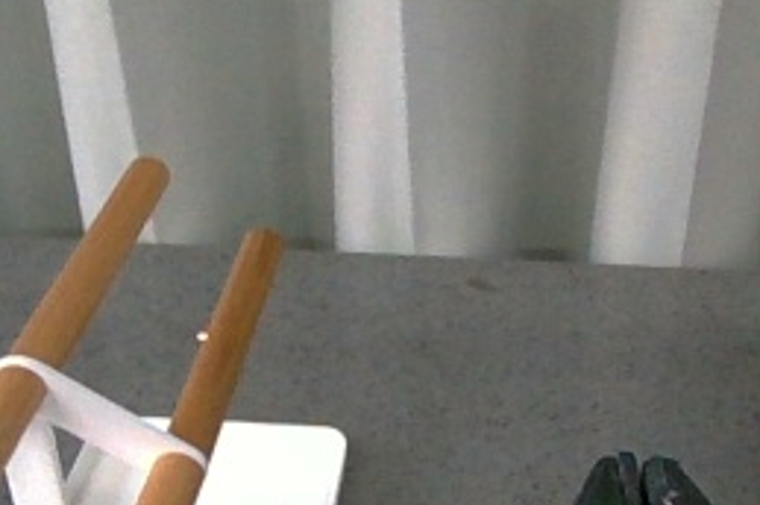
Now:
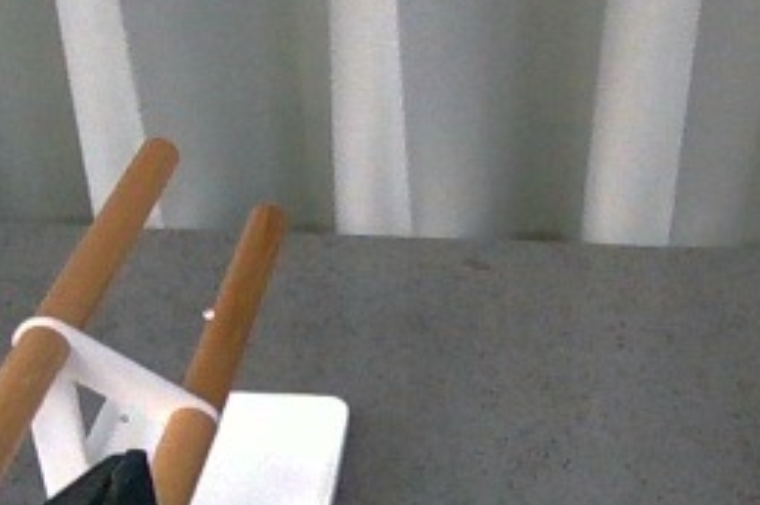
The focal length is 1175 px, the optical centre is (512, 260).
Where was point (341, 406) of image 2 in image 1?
[339, 438]
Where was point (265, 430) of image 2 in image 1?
[258, 464]
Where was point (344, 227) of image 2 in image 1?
[344, 244]
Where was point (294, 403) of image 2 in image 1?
[289, 435]
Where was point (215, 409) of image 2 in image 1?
[203, 451]
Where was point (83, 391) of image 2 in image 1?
[61, 433]
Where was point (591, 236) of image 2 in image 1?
[601, 256]
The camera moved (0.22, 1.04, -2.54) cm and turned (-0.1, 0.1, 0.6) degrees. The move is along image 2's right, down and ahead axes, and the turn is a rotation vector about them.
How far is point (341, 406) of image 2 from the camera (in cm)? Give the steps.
In image 1: (339, 438)
Lens distortion: small
Corrected for the turn = (339, 438) rotated by (0.1, -0.1, -0.6) degrees = (339, 438)
Shift in y = 438 - 406 = 32 px
Pixels from centre = 438 - 260 = 178 px
Depth = (focal length * move down - pixels from centre * move ahead) / shift = (1175 * 1.04 - 178 * (-2.54)) / 32 = (1222 - (-452.12)) / 32 = 1674.12 / 32 = 52.3 cm
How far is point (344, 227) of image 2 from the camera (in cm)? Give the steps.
In image 1: (344, 244)
Lens distortion: small
Corrected for the turn = (344, 244) rotated by (0.1, -0.1, -0.6) degrees = (342, 244)
Shift in y = 244 - 227 = 17 px
Pixels from centre = 244 - 260 = -16 px
Depth = (focal length * move down - pixels from centre * move ahead) / shift = (1175 * 1.04 - (-16) * (-2.54)) / 17 = (1222 - 40.64) / 17 = 1181.36 / 17 = 69.5 cm
